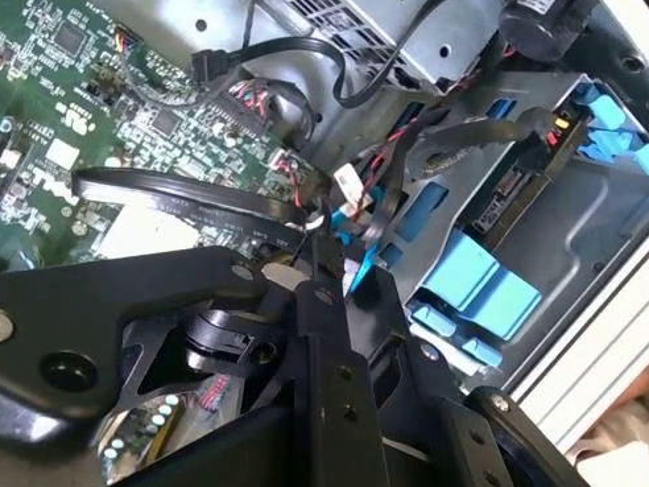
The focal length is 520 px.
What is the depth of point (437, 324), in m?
0.216
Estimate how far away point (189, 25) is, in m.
0.281
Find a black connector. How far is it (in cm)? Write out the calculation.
Pixel: (210, 64)
Edges: (191, 67), (230, 67)
Span in the image = 230 - 191 = 39 px
Physical span ≈ 1.9 cm
Depth = focal length · physical span / span in the image = 520 · 1.9 / 39 = 25.3 cm
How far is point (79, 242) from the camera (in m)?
0.299
